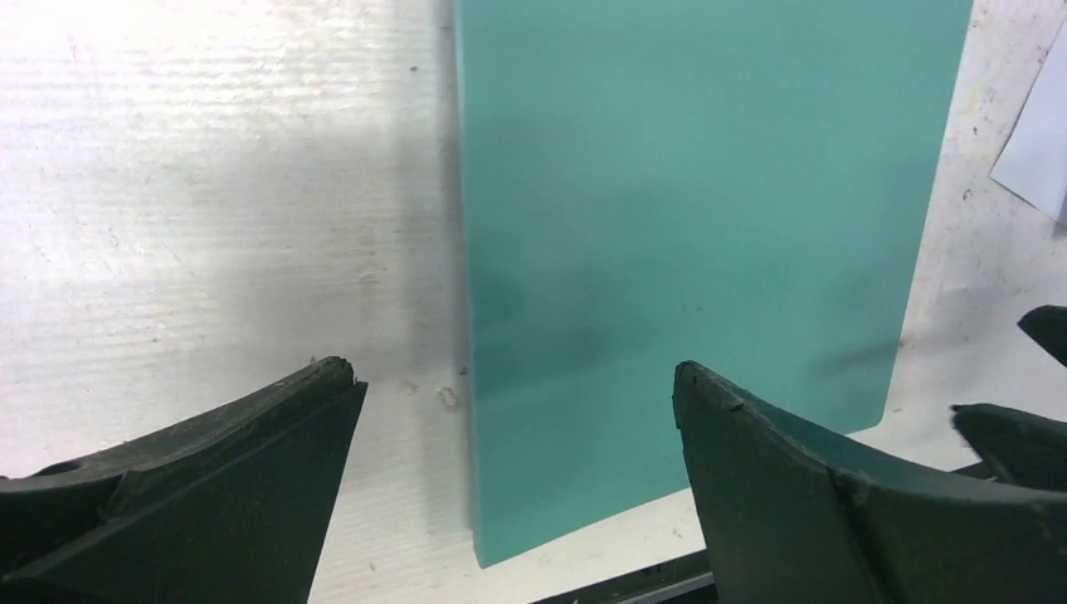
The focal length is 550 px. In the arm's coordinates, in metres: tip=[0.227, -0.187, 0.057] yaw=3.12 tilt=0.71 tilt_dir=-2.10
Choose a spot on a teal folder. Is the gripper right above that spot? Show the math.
Teal folder: at (701, 141)
Where the gripper would land: (469, 327)
Offset right in the image ≈ 0.094 m
Offset up in the image ≈ 0.062 m
Image right, in the arm's axes = (cos(yaw), sin(yaw)) = (cos(3.12), sin(3.12)) = (-1.000, 0.022)
Image up, in the arm's axes = (-sin(yaw), cos(yaw)) = (-0.022, -1.000)
Move = offset right * image right + offset up * image up = 0.094 * (-1.000, 0.022) + 0.062 * (-0.022, -1.000) = (-0.095, -0.060) m
Target = tip + move = (0.227, -0.187) + (-0.095, -0.060) = (0.132, -0.247) m
Length of the move = sqrt((-0.095)^2 + (-0.060)^2) = 0.112 m
Lined up (within 0.02 m)? 0.112 >= 0.02, so no
